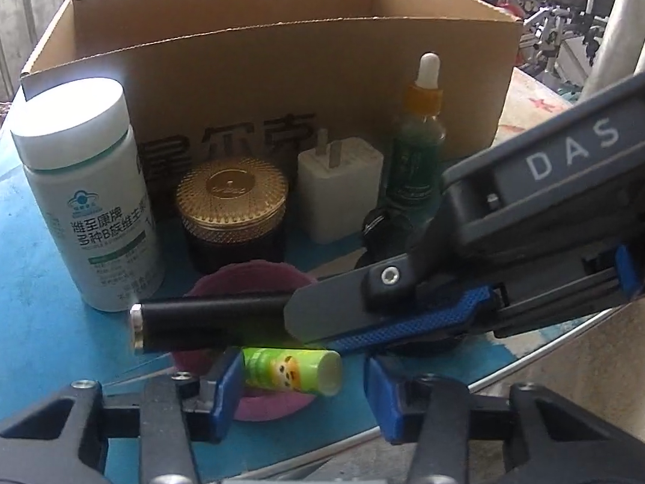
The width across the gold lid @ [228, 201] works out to 5 centimeters.
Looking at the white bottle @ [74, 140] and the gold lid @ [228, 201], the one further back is the gold lid.
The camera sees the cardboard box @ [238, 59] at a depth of 21 centimeters.
